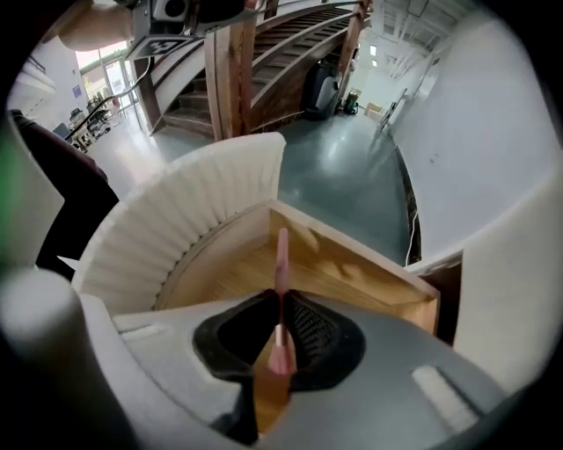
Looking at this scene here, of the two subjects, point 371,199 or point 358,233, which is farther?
point 371,199

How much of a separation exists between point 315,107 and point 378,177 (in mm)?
1162

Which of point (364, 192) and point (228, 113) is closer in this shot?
point (228, 113)

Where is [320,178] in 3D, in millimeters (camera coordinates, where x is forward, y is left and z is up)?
(866, -269, 310)

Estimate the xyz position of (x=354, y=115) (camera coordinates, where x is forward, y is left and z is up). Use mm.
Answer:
(2270, -1633, 2442)

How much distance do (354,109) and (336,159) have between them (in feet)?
9.185

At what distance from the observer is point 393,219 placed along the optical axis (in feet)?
2.631

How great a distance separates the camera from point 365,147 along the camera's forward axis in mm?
1351

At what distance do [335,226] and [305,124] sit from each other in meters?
1.359

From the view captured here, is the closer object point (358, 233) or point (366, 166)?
point (358, 233)

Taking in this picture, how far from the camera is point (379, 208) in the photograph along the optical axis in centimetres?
82.7

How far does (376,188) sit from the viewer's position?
0.943 m

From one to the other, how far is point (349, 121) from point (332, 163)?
1756 millimetres

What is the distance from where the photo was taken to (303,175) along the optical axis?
85.2 centimetres

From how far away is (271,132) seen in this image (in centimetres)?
108.2

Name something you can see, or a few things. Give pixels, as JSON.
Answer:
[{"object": "white ribbed curved panel", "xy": [176, 220]}, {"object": "pulled-out light wooden drawer", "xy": [353, 263]}, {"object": "slim pink makeup stick", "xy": [282, 256]}]

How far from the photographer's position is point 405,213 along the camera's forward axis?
33.86 inches

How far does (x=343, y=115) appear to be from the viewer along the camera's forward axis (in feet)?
6.591
